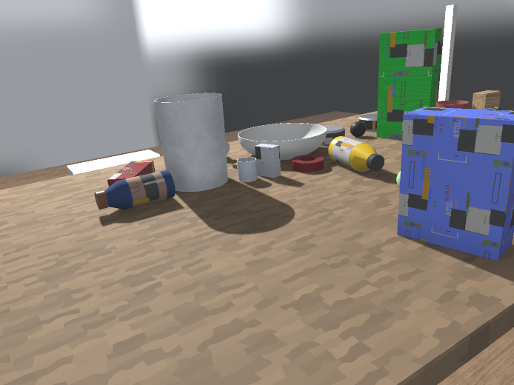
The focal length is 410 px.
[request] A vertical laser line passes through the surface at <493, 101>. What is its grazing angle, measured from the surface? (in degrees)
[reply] about 0 deg
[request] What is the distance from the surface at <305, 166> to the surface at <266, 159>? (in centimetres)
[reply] about 8.1 centimeters
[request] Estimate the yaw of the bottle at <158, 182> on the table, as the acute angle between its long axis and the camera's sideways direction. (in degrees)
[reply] about 33 deg
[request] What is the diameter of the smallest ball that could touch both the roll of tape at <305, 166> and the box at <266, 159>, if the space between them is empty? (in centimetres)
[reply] about 3.7 centimeters
